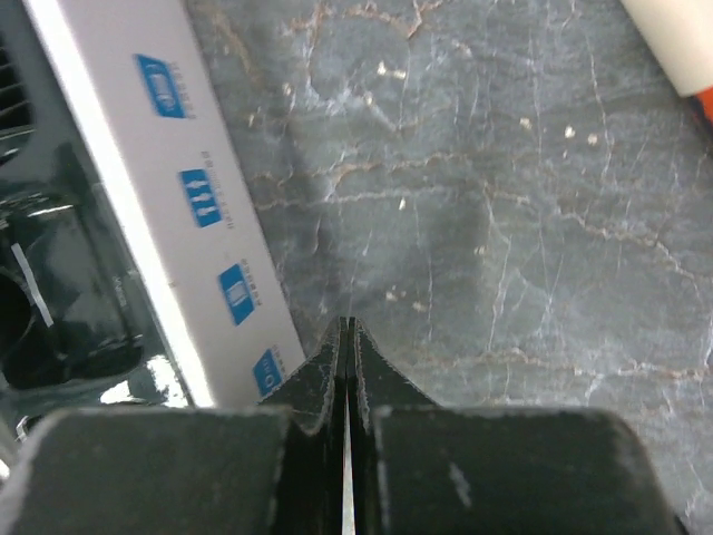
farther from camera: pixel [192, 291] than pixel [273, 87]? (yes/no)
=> No
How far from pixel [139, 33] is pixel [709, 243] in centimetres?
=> Approximately 17.8 cm
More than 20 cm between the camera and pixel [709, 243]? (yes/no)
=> No
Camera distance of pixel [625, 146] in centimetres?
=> Approximately 13.1 cm
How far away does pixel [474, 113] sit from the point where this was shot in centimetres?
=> Approximately 13.5 cm
